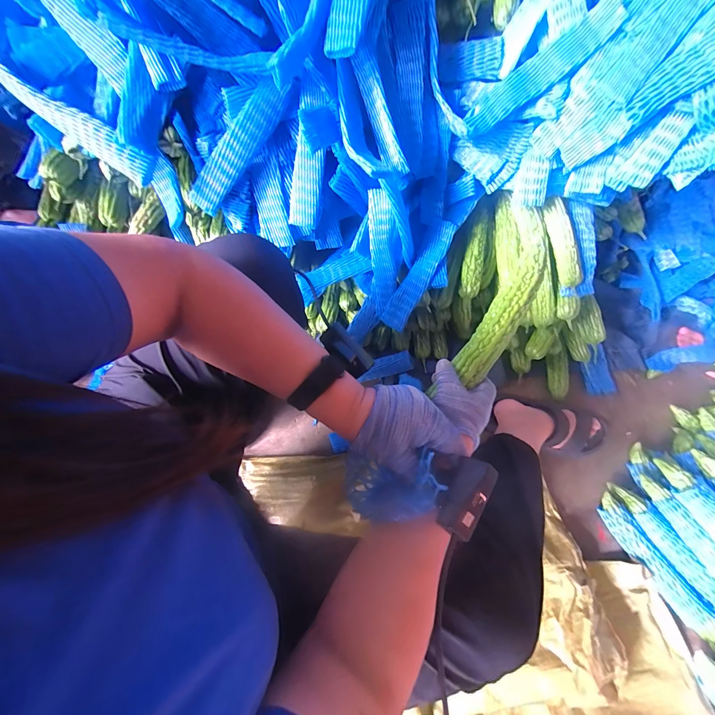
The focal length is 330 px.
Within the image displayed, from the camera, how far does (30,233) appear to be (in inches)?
8.97

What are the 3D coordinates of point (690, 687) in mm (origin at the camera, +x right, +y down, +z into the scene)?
(621, 615, 609)

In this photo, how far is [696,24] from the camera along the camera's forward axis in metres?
0.461

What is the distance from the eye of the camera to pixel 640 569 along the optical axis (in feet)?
2.124

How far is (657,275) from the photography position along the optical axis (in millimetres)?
869

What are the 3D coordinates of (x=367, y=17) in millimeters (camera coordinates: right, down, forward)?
(14, -506, 486)

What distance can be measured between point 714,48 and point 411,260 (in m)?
0.504

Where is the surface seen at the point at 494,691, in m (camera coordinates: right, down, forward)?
(0.226, 0.554, 0.542)

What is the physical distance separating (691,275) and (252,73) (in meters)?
1.086

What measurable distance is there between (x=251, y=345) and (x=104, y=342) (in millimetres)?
108

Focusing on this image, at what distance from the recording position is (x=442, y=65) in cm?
59.3

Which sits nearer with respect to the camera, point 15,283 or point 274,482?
point 15,283

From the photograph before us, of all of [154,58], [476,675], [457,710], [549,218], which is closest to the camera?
[476,675]

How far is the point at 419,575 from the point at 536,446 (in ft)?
1.530

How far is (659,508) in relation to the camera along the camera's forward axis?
2.188ft

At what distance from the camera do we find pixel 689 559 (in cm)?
64.0

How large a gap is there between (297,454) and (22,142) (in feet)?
4.196

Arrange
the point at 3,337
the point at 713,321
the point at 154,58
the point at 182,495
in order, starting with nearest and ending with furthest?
1. the point at 3,337
2. the point at 182,495
3. the point at 154,58
4. the point at 713,321

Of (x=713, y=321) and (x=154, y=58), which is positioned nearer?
(x=154, y=58)

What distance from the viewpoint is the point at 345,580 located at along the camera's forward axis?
0.332 meters

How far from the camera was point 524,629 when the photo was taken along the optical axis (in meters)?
0.387

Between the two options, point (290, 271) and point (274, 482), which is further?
point (274, 482)

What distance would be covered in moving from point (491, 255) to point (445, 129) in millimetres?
272
